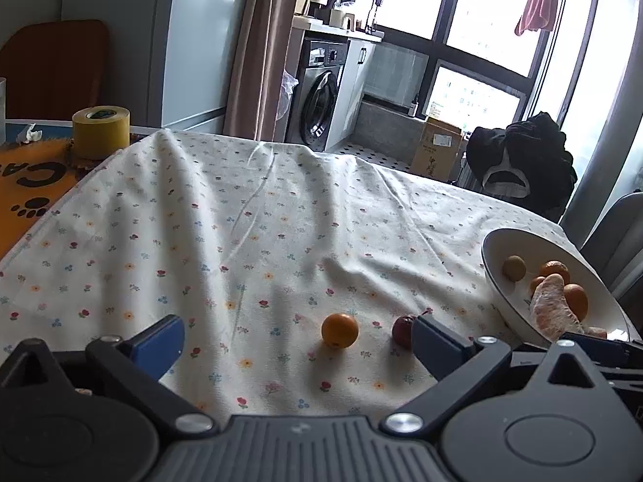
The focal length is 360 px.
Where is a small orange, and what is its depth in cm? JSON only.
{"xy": [339, 328], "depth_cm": 23.0}
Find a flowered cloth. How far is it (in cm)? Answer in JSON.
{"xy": [253, 240], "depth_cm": 31.8}
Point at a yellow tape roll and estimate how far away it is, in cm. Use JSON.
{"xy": [100, 129], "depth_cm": 37.6}
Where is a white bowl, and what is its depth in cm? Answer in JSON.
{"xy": [502, 243], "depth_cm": 35.2}
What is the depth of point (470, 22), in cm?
211.9
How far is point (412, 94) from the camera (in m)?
2.595
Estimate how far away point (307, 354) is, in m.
0.228
